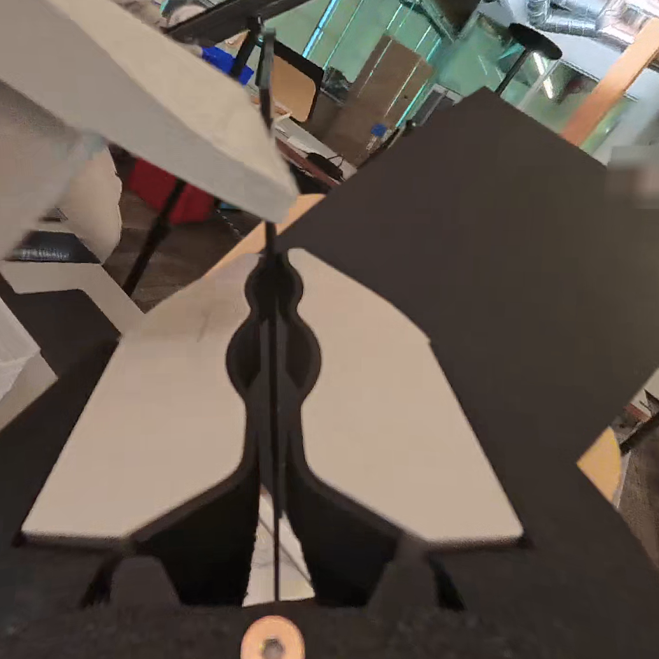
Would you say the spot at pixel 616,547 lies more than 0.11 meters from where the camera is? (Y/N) N
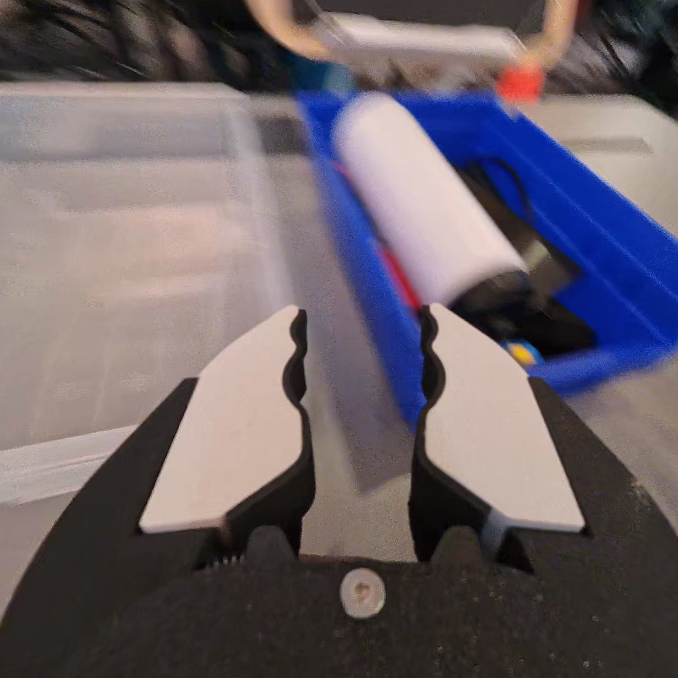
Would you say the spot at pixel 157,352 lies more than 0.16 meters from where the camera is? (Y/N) Y
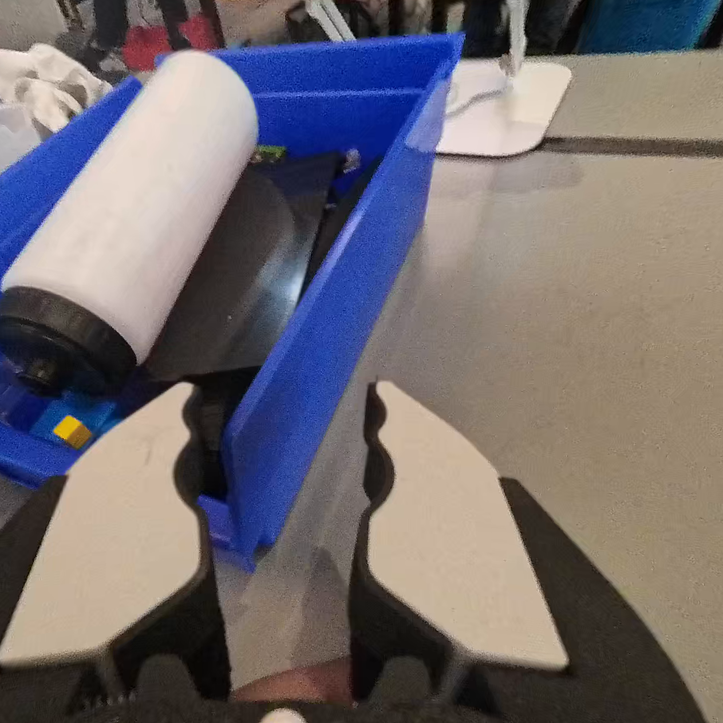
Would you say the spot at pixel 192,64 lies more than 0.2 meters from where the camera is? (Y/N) Y
